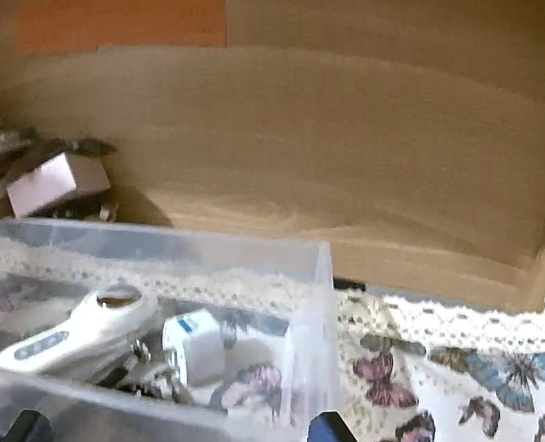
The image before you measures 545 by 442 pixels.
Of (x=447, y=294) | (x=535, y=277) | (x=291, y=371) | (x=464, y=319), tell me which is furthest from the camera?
(x=447, y=294)

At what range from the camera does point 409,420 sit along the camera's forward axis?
249 millimetres

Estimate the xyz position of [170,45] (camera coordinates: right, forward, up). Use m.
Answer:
(-0.080, 0.349, 0.158)

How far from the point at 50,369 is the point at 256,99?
0.270 metres

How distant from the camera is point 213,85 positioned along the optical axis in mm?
361

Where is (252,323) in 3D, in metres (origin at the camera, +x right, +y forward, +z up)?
(-0.014, 0.321, -0.078)

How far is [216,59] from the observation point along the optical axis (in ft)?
1.150

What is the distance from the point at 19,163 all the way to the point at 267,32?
0.239 m

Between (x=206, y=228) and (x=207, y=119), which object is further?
(x=206, y=228)

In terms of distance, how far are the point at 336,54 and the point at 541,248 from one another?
0.845 ft

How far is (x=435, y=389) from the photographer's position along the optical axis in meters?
0.271

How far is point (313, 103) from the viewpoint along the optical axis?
1.173 feet

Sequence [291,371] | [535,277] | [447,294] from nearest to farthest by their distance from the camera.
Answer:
[291,371] → [535,277] → [447,294]

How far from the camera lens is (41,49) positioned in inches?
13.97

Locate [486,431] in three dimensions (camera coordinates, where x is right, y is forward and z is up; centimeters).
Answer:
(15.4, 24.0, -12.9)

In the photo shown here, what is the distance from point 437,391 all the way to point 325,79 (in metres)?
0.256

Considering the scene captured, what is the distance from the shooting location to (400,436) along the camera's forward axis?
23.7cm

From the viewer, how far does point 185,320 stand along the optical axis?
0.253 meters

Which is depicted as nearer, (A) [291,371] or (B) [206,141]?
(A) [291,371]

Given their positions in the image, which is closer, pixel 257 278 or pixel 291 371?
pixel 291 371

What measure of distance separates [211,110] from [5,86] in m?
0.223

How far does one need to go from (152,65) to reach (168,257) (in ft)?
0.581

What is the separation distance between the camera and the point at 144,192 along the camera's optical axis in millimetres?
409
